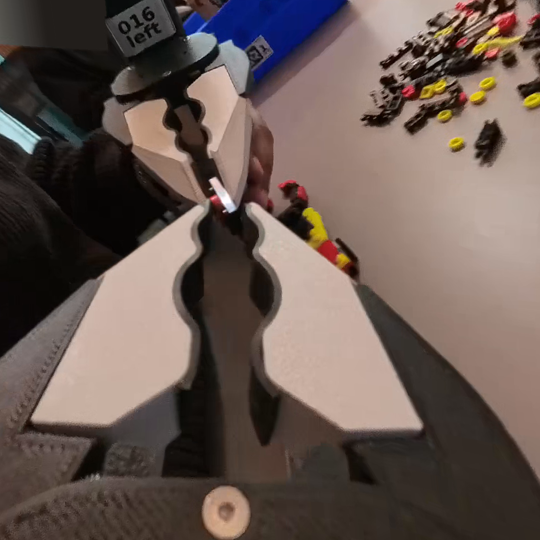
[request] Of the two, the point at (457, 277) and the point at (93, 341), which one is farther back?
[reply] the point at (457, 277)
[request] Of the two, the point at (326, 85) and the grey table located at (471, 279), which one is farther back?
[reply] the point at (326, 85)
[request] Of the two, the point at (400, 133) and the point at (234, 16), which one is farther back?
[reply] the point at (234, 16)
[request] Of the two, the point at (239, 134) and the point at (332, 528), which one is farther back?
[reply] the point at (239, 134)
